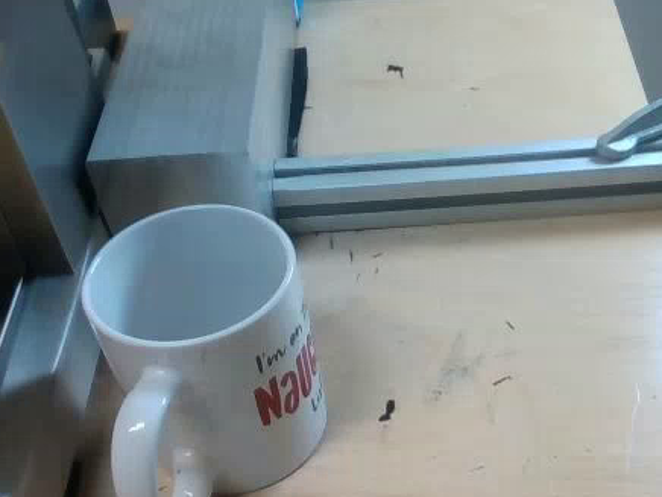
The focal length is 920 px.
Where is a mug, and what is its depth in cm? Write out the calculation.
Position in the image: (196, 312)
Edge pixels: (178, 208), (228, 491)
Span in the image = sqrt((228 - 178)**2 + (491 - 208)**2) = 287 px
Physical span ~ 12.0 cm
Depth = focal length * physical span / span in the image = 920 * 12.0 / 287 = 38.5 cm
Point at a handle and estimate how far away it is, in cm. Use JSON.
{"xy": [138, 427], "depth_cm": 32.5}
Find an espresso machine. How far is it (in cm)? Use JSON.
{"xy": [11, 66], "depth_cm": 38.3}
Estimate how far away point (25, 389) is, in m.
0.378
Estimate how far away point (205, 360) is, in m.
0.338
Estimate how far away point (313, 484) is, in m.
0.403
